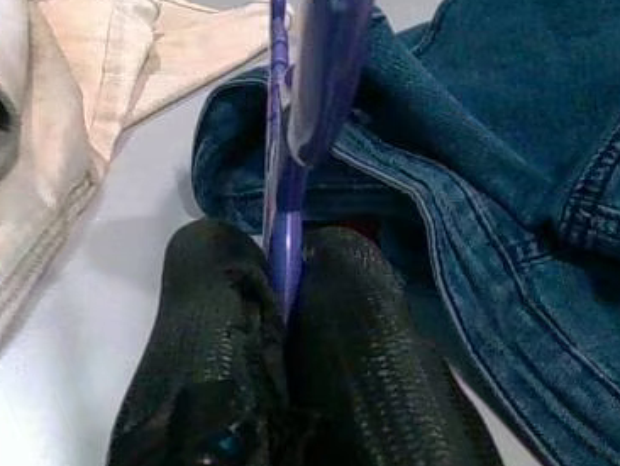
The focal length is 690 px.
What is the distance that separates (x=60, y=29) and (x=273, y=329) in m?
0.34

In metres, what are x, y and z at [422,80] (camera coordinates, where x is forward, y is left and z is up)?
(0.256, -0.041, 0.057)

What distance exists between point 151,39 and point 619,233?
29.6 cm

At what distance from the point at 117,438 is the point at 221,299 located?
1.7 cm

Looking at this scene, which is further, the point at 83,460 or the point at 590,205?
the point at 590,205

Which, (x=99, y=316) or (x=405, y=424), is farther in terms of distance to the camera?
(x=99, y=316)

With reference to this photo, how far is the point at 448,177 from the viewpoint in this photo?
24.6cm

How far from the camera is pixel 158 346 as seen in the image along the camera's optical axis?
0.07 m

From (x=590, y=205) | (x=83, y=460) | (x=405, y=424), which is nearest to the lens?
(x=405, y=424)

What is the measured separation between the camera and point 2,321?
0.23m

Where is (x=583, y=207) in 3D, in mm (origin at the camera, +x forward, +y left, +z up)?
(236, -88, 9)

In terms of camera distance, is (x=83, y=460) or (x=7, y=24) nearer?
(x=83, y=460)

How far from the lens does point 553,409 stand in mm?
220

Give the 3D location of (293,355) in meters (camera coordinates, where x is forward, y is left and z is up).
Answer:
(0.074, 0.002, -0.013)

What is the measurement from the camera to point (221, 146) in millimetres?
279

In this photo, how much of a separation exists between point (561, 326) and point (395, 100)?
0.313 ft

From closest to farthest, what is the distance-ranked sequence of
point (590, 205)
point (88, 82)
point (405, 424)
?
1. point (405, 424)
2. point (590, 205)
3. point (88, 82)

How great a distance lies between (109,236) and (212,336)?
8.78 inches

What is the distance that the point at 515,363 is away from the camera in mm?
228

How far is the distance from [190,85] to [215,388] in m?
0.35

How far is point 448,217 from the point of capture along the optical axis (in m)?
0.23

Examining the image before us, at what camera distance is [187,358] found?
6.3 centimetres

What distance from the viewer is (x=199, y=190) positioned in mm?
288
